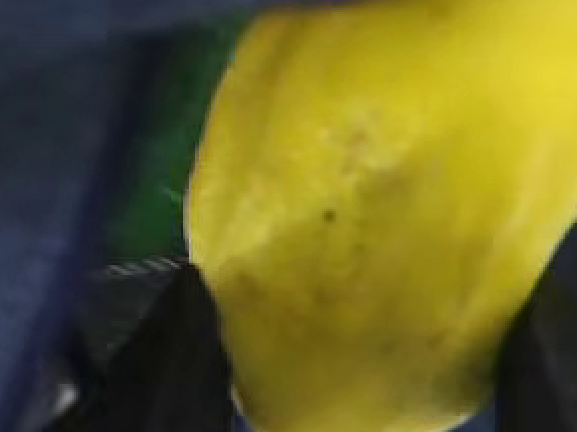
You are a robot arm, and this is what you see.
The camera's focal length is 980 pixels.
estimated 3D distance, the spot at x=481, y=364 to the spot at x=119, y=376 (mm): 38
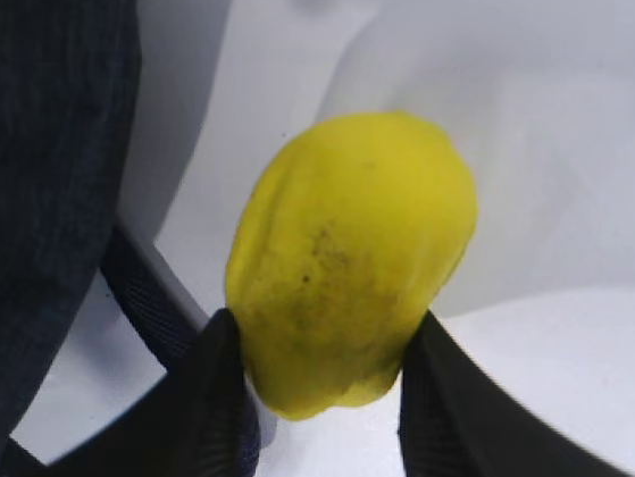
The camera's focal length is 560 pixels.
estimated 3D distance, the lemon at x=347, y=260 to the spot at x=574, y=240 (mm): 50
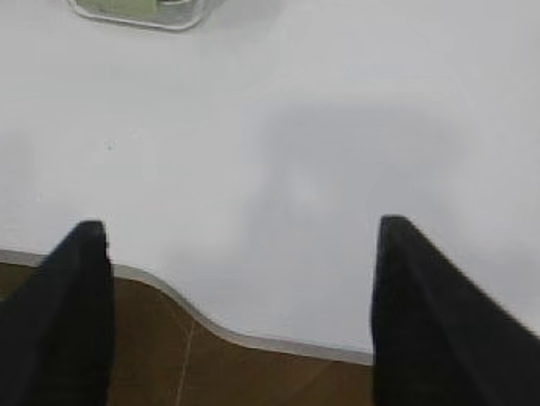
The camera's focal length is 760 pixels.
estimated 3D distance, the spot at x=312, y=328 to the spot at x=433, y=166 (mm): 104
